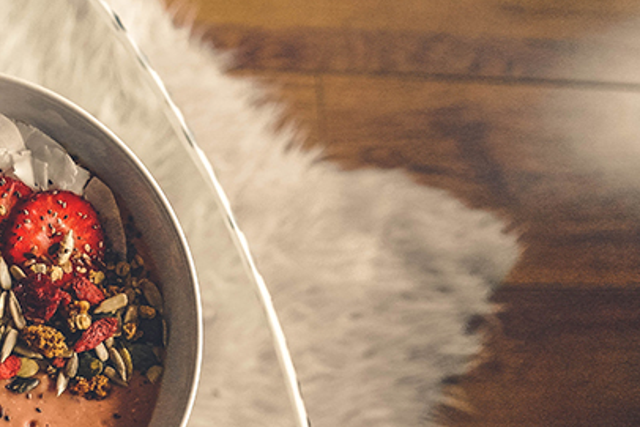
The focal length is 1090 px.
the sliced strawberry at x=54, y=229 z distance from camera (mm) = 304
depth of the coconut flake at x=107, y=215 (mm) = 307
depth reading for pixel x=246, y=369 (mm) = 344
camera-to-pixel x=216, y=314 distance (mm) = 339
